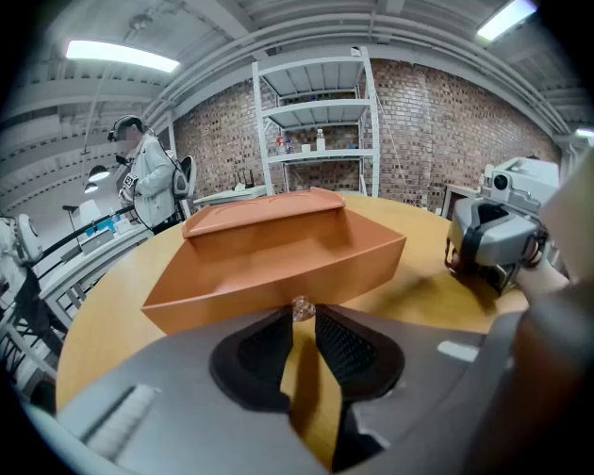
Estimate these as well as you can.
What's the distance from my viewpoint to the spot at (292, 237)?
(A) 224mm
(B) 946mm
(C) 460mm
A
What depth does the camera see the spot at (172, 174) at?
(A) 400mm
(B) 108mm
(C) 208mm
(D) 769mm
D
Quick check: how far is the spot at (322, 234) from the spot at (172, 174)?
(A) 295mm
(B) 584mm
(C) 2284mm
(D) 1155mm
D
How much further from the camera does the spot at (339, 226) appear to be than the spot at (382, 232)?
(A) 163mm
(B) 79mm
B
Camera distance of the spot at (322, 234)?
(A) 502mm
(B) 237mm
B
From the camera's viewpoint, is the spot at (257, 229) closer in than the spot at (371, 256)?
(A) Yes
(B) No
B
